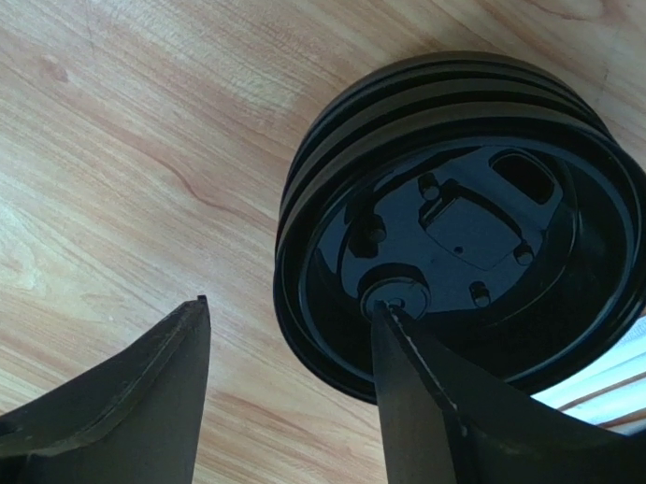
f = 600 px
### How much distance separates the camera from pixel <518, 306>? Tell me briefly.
16.6 cm from the camera.

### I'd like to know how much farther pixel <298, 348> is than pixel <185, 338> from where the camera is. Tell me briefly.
4.0 cm.

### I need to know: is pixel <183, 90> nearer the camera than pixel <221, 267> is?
Yes.

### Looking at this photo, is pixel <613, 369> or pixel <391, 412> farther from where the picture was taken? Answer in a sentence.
I'd go with pixel <613, 369>.

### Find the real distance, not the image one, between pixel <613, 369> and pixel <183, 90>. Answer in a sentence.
It's about 17.6 cm.

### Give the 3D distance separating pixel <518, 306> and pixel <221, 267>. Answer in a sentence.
That's roughly 10.5 cm.

